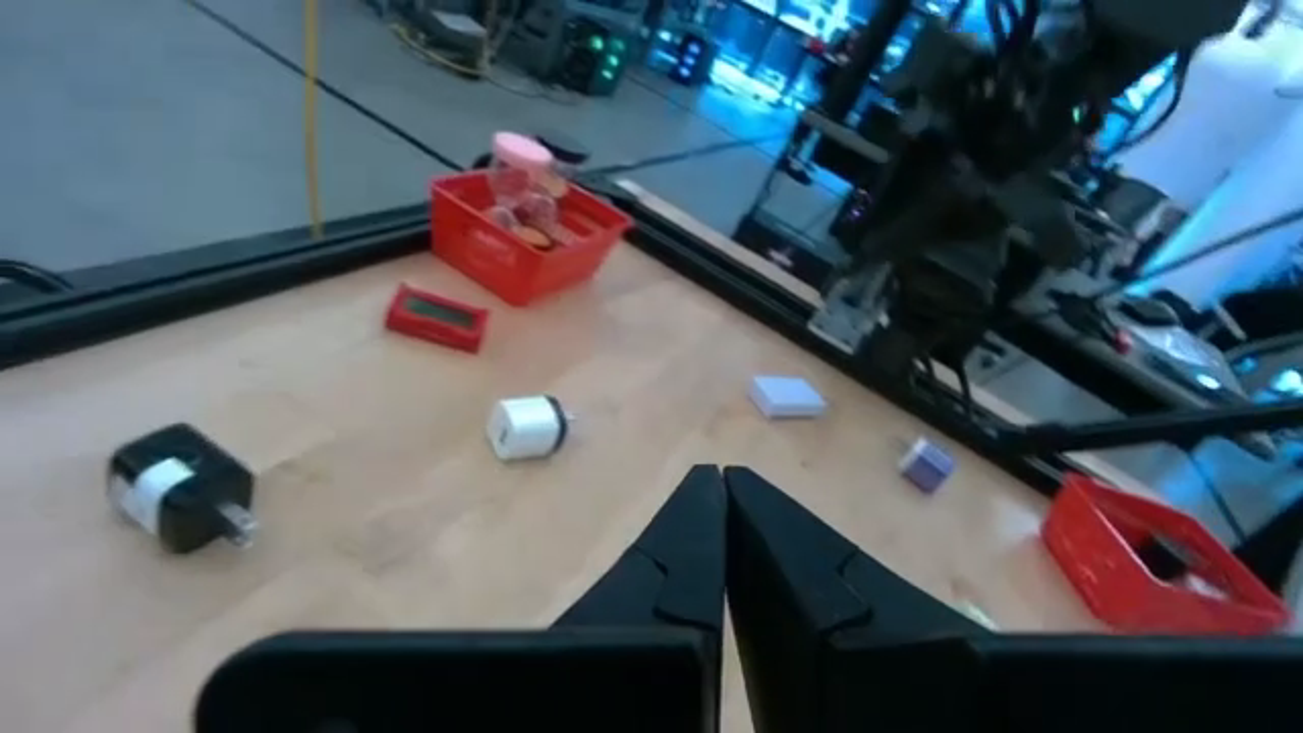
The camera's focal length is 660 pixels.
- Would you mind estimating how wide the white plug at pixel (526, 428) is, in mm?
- 44 mm
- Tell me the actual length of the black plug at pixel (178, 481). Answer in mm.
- 58 mm
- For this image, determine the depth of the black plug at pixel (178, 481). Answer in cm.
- 24.3 cm
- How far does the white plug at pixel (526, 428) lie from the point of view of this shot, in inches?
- 14.1 in
